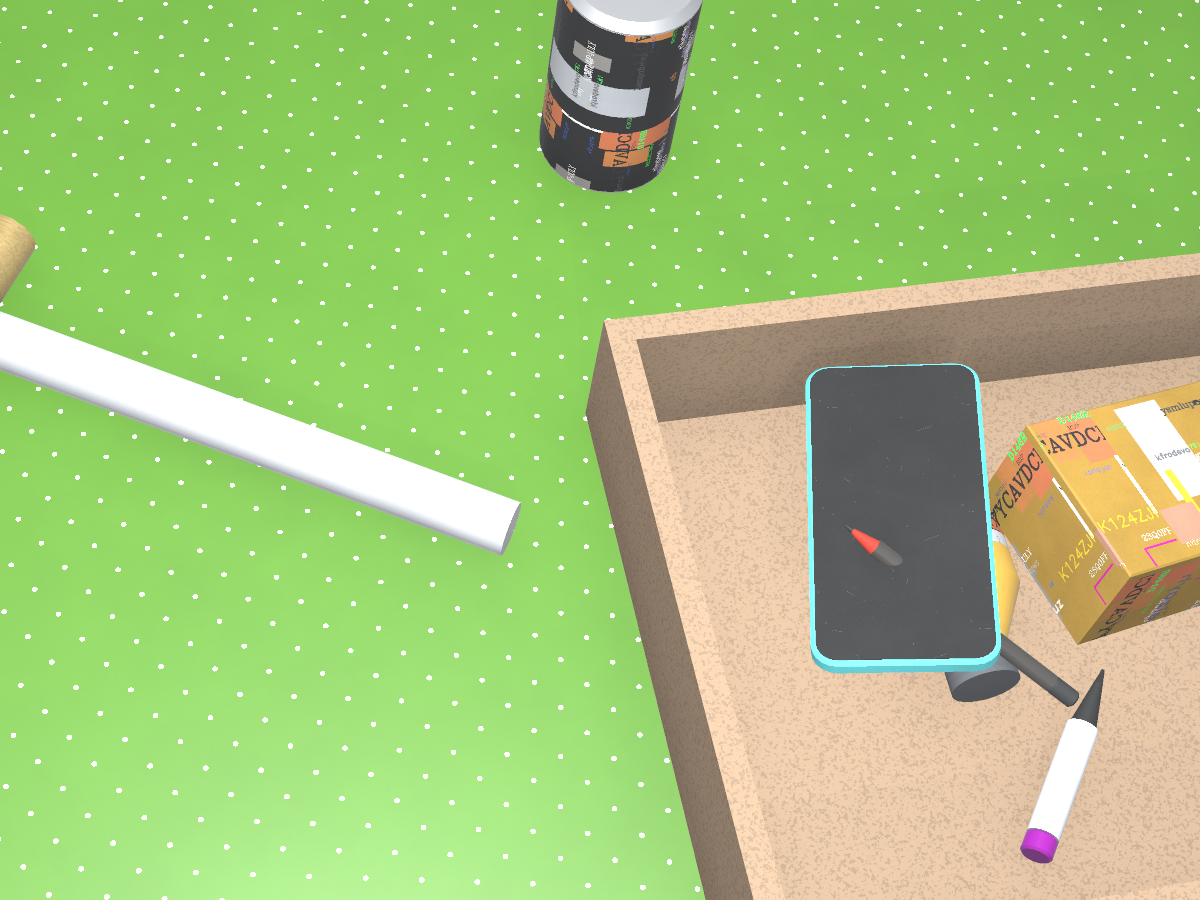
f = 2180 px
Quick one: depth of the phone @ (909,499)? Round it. Around 92cm.
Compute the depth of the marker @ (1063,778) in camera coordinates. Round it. Around 92cm.
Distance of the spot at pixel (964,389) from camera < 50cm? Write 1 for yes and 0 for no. 0
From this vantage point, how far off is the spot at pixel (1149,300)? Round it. Around 101cm.
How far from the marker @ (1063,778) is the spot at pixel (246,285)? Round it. Around 43cm.
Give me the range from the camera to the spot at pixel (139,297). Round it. Around 101cm.
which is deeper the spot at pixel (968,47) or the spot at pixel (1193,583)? The spot at pixel (968,47).
